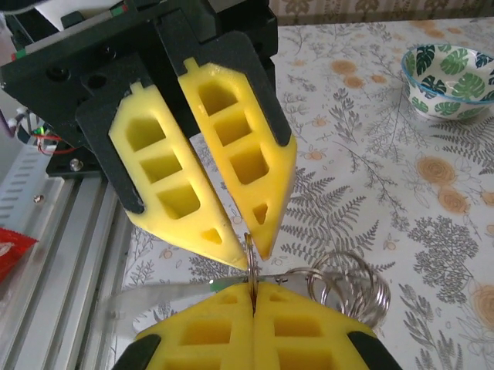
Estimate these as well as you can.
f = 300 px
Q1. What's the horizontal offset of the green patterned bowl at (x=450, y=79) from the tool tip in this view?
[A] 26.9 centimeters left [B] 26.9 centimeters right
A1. [B]

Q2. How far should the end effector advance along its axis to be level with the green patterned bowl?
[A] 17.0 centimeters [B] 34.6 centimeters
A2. [B]

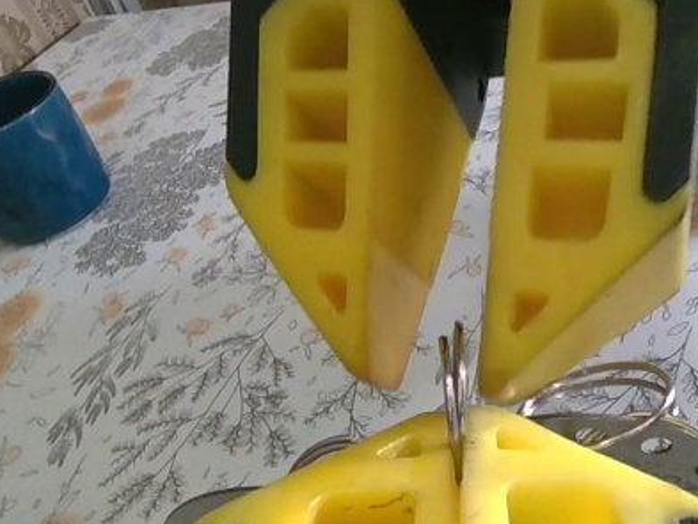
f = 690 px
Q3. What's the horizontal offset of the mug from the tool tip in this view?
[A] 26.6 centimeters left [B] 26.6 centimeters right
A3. [A]

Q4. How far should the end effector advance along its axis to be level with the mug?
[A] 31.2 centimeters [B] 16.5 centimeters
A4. [A]

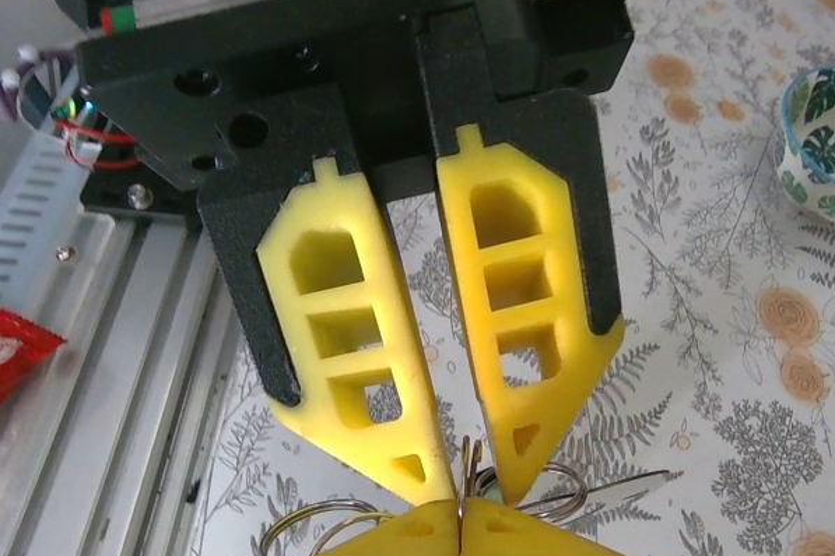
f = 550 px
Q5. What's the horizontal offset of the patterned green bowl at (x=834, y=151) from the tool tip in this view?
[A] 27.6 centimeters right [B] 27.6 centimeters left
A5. [A]

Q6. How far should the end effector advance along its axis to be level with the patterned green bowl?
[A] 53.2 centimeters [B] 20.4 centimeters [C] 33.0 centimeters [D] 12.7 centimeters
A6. [C]

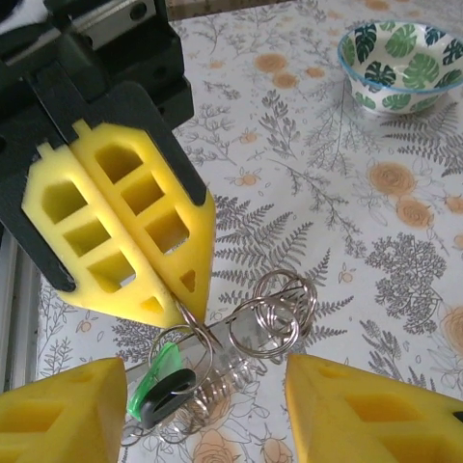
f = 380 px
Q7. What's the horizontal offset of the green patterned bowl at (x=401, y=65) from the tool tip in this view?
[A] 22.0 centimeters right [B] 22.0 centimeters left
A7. [A]

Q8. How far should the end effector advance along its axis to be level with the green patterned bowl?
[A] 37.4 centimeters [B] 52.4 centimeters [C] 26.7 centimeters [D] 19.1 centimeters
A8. [A]

